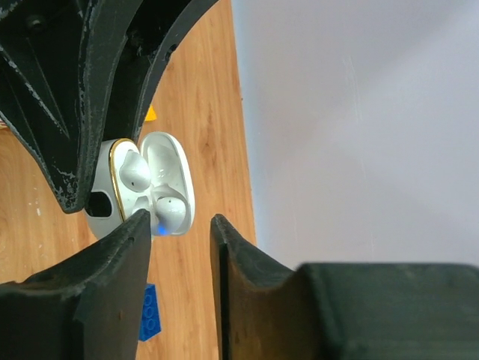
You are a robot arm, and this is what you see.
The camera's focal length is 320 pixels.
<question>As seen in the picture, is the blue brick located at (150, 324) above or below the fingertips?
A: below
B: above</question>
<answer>A</answer>
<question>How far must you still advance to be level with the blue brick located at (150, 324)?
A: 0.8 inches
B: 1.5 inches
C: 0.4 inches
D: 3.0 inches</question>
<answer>B</answer>
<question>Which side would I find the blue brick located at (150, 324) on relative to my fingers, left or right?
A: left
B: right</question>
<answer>A</answer>
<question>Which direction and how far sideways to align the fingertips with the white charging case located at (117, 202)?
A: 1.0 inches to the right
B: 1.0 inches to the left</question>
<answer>B</answer>
